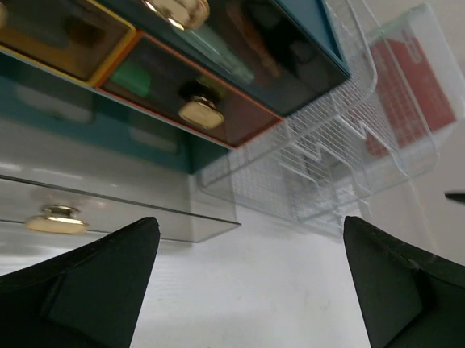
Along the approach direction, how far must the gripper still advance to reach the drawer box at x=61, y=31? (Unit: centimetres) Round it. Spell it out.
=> Thirteen centimetres.
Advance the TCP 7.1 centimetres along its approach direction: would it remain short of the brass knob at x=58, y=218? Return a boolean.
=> False
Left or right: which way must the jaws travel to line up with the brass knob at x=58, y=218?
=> Left.
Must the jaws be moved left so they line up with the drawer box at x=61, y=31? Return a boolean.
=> True
